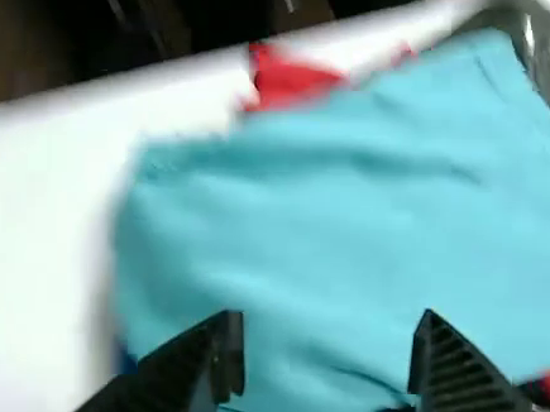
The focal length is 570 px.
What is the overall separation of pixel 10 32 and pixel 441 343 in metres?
1.115

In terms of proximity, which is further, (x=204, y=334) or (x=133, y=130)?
(x=133, y=130)

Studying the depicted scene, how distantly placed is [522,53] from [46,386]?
0.321m

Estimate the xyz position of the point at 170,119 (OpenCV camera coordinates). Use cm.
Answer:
(-6.6, -5.5, 36.4)

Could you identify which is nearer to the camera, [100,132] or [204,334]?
[204,334]

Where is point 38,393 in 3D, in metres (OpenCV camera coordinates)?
(-0.113, 0.090, 0.269)

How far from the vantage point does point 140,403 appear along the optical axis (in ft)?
0.313

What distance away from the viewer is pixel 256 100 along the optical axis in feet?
1.197

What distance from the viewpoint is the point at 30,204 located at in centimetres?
33.7

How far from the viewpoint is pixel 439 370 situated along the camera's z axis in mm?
102

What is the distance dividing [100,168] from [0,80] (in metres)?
0.776

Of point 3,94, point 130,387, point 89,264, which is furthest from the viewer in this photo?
point 3,94

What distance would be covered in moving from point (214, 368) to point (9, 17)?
1.100 metres

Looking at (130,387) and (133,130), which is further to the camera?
(133,130)

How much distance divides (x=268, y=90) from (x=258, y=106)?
0.018m

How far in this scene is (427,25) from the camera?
38.6 centimetres

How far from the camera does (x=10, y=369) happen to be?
27.7cm

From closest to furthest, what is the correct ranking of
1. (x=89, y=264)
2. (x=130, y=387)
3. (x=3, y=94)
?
(x=130, y=387) < (x=89, y=264) < (x=3, y=94)

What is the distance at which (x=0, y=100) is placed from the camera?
994 mm

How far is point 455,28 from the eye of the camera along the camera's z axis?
1.183 ft

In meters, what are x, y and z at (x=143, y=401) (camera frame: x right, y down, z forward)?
(-0.022, 0.033, 0.096)

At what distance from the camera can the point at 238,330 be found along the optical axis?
126 millimetres

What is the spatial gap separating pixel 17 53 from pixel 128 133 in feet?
2.731
